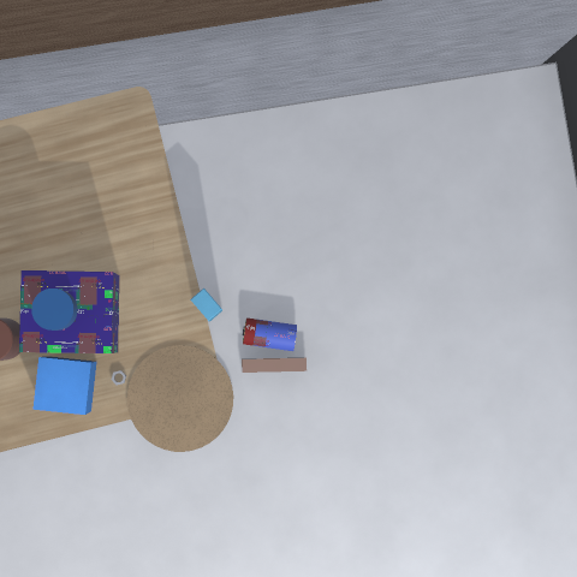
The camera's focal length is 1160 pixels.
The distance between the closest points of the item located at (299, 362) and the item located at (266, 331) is 6 mm.
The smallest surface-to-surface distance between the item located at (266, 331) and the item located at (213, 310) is 24 mm.
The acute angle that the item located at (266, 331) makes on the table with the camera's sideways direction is 8 degrees.
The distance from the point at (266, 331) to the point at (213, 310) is 84 mm.
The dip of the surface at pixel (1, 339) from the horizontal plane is 0 degrees.
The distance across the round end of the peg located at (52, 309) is 38 mm.
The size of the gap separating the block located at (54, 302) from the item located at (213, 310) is 72 mm.
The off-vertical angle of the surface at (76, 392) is 90 degrees.
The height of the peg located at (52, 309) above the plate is 28 mm.
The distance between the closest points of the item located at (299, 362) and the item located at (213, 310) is 48 mm.
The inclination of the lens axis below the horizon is 86 degrees.
